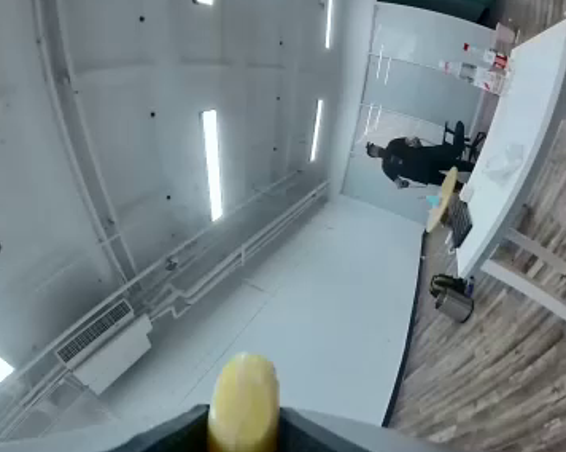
Measured from the camera, the closer of the spot at pixel [180, 358] and the spot at pixel [286, 282] is the spot at pixel [180, 358].
The Euclidean distance from the spot at pixel [124, 174] to the spot at pixel [403, 202] measures 5.7m.
The spot at pixel [201, 83] is at a depth of 2.9m.
Out of the spot at pixel [403, 202] and the spot at pixel [217, 376], closest to the camera is the spot at pixel [217, 376].
Along the camera's viewing axis, the spot at pixel [286, 115] is 5.0m out.
A straight line from the spot at pixel [201, 83] to the spot at pixel [217, 376] would be 3.7m long.
The segment joining the spot at pixel [286, 115] and the spot at pixel [286, 282] has a length of 3.4m.
